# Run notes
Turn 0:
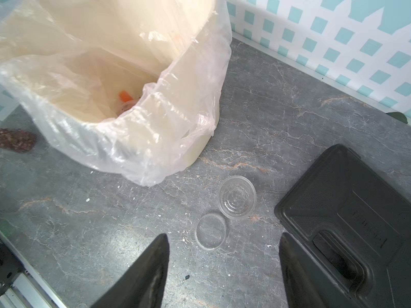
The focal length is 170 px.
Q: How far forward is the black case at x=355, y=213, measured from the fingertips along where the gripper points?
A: Approximately 16.4 centimeters
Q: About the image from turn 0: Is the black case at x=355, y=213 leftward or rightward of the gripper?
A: Right
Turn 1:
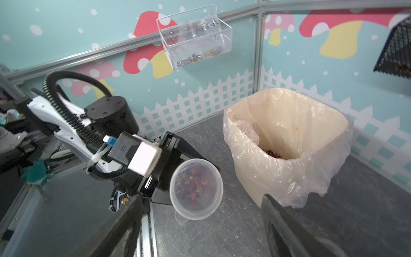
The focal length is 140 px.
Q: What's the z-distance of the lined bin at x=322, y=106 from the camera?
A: Approximately 33.3 centimeters
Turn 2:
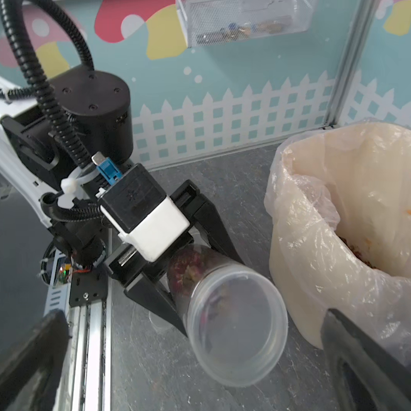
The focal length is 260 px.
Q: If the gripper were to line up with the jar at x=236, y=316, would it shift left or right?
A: Right
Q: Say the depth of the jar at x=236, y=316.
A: Approximately 14.1 centimeters
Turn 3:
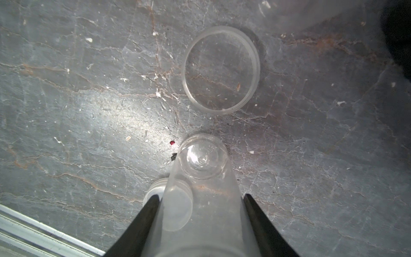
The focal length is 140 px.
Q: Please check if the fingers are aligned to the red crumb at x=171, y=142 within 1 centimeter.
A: No
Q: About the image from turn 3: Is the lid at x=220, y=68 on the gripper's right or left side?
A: Right
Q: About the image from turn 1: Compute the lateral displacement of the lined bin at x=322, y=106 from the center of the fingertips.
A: 27.7 centimeters to the right
